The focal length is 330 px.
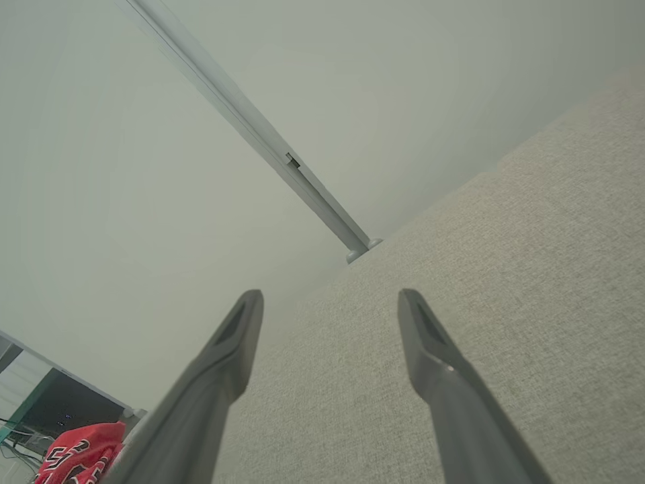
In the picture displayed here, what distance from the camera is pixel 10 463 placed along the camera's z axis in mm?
2104

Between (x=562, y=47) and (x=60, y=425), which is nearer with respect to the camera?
(x=562, y=47)

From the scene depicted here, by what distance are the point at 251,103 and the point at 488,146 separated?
0.449 metres

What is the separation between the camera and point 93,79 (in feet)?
2.086

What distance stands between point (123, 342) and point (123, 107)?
2.154ft

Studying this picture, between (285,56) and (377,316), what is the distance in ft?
1.639

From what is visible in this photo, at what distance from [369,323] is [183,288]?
2.228ft

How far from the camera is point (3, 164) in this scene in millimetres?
717

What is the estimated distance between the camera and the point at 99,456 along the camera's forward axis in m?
0.450

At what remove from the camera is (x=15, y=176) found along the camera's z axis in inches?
28.67

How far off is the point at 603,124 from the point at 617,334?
23.0cm

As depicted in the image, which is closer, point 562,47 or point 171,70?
point 562,47

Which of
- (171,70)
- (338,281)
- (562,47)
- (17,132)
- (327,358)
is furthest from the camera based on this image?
(17,132)

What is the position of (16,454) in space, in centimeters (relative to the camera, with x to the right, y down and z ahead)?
(-161.7, 111.6, 159.0)

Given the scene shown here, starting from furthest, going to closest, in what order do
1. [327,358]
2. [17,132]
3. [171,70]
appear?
[17,132] → [171,70] → [327,358]

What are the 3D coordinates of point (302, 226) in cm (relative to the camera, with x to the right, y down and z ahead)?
(-4.6, -3.4, 75.1)

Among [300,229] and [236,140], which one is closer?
[236,140]

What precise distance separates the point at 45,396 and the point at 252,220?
1.927 metres

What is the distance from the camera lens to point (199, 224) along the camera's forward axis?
76.0cm

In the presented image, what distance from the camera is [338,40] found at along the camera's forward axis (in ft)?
1.889

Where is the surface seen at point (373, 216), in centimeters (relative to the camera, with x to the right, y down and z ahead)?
(10.8, -5.3, 71.6)

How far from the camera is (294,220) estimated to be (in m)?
0.746

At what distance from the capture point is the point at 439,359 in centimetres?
7.6
